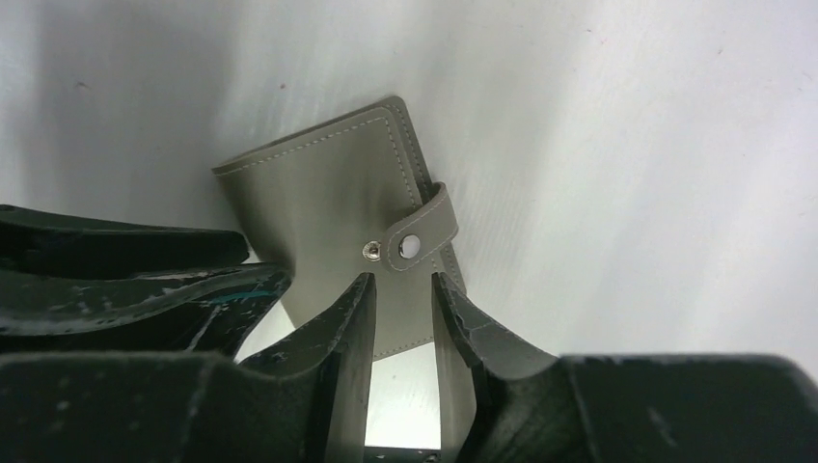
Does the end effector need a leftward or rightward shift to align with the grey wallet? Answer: left
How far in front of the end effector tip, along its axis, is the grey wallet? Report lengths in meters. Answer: 0.029
